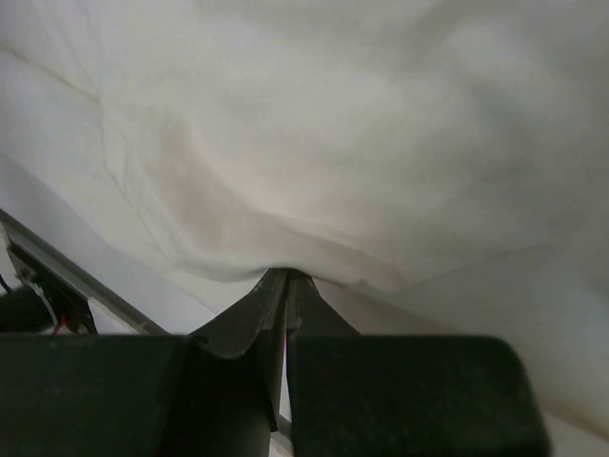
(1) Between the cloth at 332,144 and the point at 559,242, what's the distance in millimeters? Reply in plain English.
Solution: Taking depth into account, the cloth at 332,144 and the point at 559,242 are 77 millimetres apart.
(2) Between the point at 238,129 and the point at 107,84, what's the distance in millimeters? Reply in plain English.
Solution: Taking depth into account, the point at 238,129 and the point at 107,84 are 93 millimetres apart.
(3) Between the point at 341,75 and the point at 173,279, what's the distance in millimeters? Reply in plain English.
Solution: Taking depth into account, the point at 341,75 and the point at 173,279 are 172 millimetres apart.
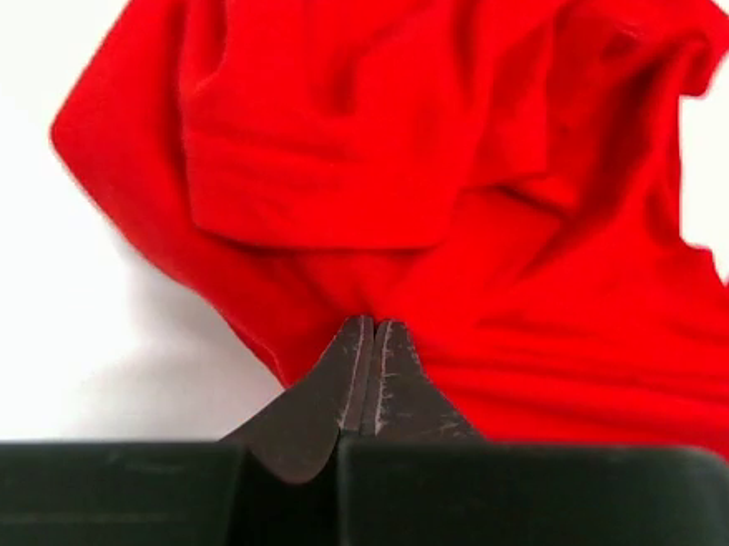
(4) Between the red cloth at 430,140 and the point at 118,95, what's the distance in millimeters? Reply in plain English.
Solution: Taking depth into account, the red cloth at 430,140 and the point at 118,95 are 84 millimetres apart.
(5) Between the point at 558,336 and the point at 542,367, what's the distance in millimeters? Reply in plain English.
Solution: Taking depth into account, the point at 558,336 and the point at 542,367 are 13 millimetres apart.
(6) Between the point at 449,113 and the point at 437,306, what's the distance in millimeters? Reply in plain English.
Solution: Taking depth into account, the point at 449,113 and the point at 437,306 are 57 millimetres apart.
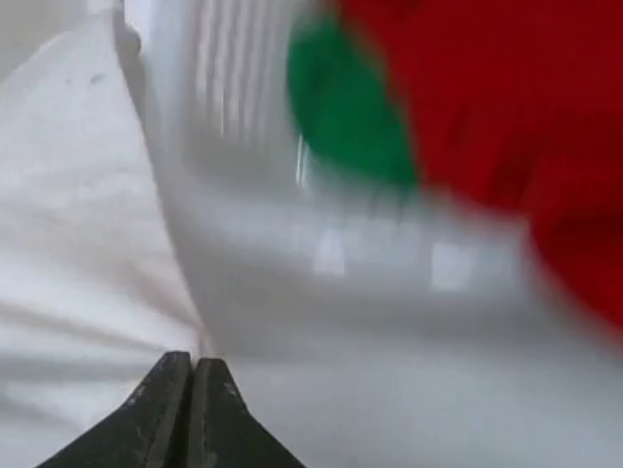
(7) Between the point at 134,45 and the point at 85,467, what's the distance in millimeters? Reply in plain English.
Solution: Taking depth into account, the point at 134,45 and the point at 85,467 are 280 millimetres apart.
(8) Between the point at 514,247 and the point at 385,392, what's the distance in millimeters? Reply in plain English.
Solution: Taking depth into account, the point at 514,247 and the point at 385,392 are 85 millimetres apart.
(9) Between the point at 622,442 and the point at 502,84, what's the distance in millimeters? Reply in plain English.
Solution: Taking depth into account, the point at 622,442 and the point at 502,84 are 159 millimetres apart.
